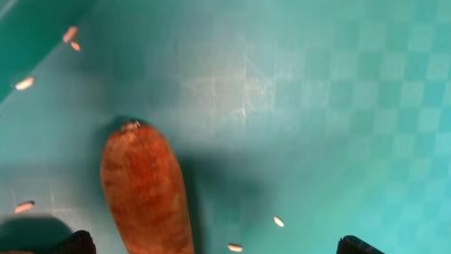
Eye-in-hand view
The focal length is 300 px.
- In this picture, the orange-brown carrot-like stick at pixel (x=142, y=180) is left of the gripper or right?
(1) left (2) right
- 1
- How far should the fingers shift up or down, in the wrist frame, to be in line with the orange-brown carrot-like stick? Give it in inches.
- up by 0.8 inches
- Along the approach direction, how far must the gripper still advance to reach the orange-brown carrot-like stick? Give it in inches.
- 0.4 inches
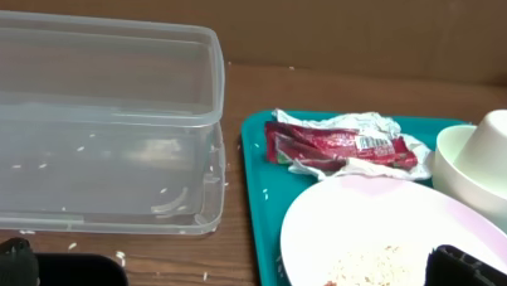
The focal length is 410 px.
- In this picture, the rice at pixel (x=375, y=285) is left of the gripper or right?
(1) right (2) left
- 1
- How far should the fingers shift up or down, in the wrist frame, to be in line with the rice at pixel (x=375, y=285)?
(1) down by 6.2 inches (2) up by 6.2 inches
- 1
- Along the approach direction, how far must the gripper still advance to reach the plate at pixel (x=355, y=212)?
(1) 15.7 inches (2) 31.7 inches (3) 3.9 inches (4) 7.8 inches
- 4
